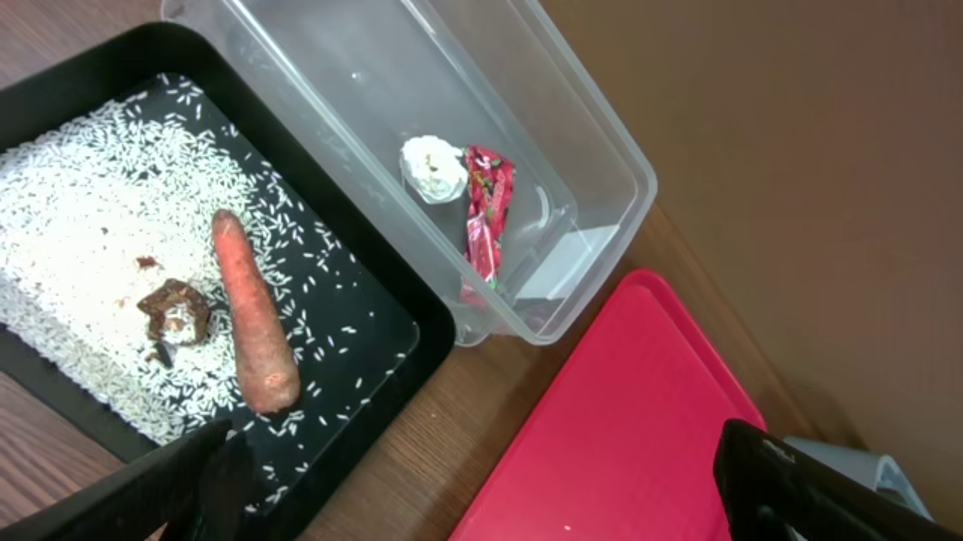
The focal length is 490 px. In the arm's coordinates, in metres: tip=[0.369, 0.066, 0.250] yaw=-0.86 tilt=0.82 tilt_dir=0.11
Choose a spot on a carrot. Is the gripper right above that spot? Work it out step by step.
Carrot: pixel (268, 380)
Where the gripper would land: (281, 391)
Gap right in the picture ≈ -0.008 m
Gap up in the picture ≈ 0.007 m
Picture right, in the arm's axes = (cos(yaw), sin(yaw)) = (cos(-0.86), sin(-0.86)) = (0.652, -0.758)
Picture up, in the arm's axes = (-sin(yaw), cos(yaw)) = (0.758, 0.652)
Move = gap right × picture right + gap up × picture up = -0.008 × (0.652, -0.758) + 0.007 × (0.758, 0.652) = (0.000, 0.011) m
Target = tip + move = (0.369, 0.066) + (0.000, 0.011) = (0.369, 0.077) m
Length of the move = √(0.000² + 0.011²) = 0.011 m
Lined up (within 0.02 m)? 0.011 < 0.02, so yes
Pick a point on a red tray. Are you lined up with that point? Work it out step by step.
Red tray: pixel (604, 472)
Where the gripper would land: (281, 391)
Gap right in the picture ≈ 0.290 m
Gap up in the picture ≈ -0.079 m
Picture right, in the arm's axes = (cos(yaw), sin(yaw)) = (cos(-0.86), sin(-0.86)) = (0.652, -0.758)
Picture up, in the arm's axes = (-sin(yaw), cos(yaw)) = (0.758, 0.652)
Move = gap right × picture right + gap up × picture up = 0.290 × (0.652, -0.758) + (-0.079) × (0.758, 0.652) = (0.129, -0.271) m
Target = tip + move = (0.369, 0.066) + (0.129, -0.271) = (0.498, -0.205) m
Length of the move = √(0.129² + (-0.271)²) = 0.300 m
Lined up (within 0.02 m)? 0.300 ≥ 0.02, so no
